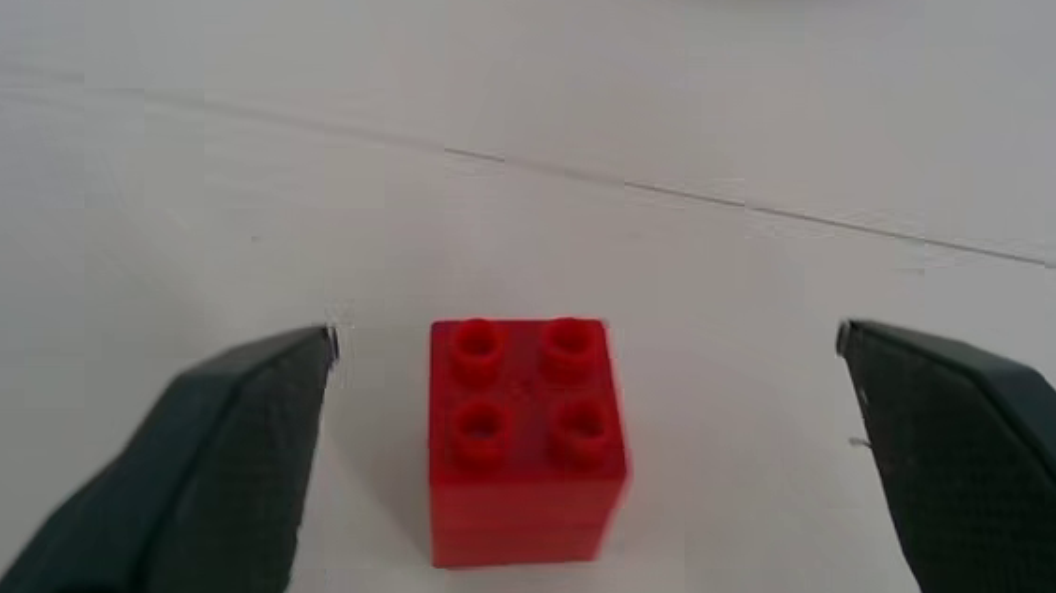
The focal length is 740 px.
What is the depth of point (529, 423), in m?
0.128
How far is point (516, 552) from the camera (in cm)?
14.2
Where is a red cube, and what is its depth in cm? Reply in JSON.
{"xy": [524, 440], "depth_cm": 12.6}
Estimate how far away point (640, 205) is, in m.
0.220
